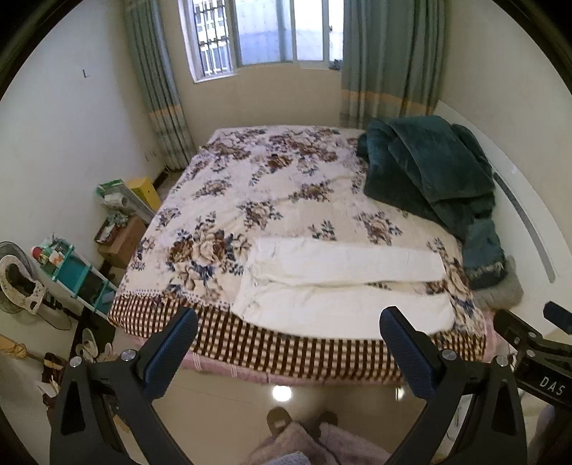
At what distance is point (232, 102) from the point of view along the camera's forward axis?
174.1cm

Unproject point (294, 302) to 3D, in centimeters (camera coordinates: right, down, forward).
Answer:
(3.1, 24.2, 73.2)

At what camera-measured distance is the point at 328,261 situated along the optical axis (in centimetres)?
83.6

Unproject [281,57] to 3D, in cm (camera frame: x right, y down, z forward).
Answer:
(-4.4, -155.8, 150.0)

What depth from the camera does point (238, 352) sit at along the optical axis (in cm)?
63.1

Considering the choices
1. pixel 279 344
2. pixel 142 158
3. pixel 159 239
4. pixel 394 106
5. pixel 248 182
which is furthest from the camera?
pixel 142 158

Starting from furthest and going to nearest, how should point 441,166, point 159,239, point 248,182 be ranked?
point 248,182 > point 159,239 > point 441,166

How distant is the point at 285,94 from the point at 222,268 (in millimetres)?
1597

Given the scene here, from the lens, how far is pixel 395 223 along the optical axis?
966 millimetres

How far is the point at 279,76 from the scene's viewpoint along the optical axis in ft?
5.02

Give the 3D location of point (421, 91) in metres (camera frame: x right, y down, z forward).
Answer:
(1.117, -1.198, 1.292)

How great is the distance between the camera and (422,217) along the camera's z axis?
0.97 m

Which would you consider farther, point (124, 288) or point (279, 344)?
point (124, 288)

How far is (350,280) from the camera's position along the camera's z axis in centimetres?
76.8

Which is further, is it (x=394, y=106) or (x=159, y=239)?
(x=394, y=106)

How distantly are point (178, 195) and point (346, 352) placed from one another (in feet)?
3.96

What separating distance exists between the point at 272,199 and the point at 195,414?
122.1 centimetres

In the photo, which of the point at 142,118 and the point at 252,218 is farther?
the point at 142,118

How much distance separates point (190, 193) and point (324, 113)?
4.417 feet

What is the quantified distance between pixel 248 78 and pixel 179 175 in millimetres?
1276

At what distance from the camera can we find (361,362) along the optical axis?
0.58m

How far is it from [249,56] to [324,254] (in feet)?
6.15

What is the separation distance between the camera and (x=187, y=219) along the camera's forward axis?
1.04 metres
